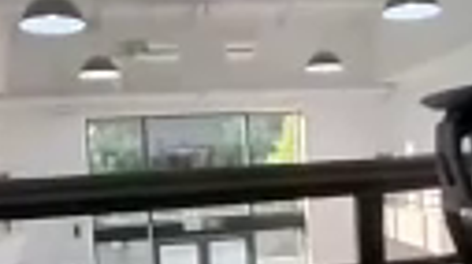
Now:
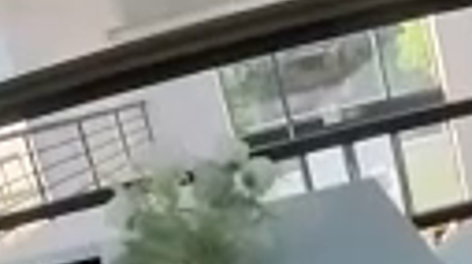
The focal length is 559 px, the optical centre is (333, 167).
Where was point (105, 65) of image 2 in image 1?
[35, 192]
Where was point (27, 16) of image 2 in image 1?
out of view
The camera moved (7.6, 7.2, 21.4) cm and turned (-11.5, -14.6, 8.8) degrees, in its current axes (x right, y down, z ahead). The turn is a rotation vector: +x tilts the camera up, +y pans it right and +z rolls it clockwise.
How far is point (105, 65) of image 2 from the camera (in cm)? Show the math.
In image 1: (35, 192)
Lens distortion: too large to triangulate
Depth by eye ≈ 88.4 cm
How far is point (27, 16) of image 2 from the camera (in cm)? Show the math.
In image 1: out of view, so can't triangulate
Depth by eye ≈ 542.6 cm
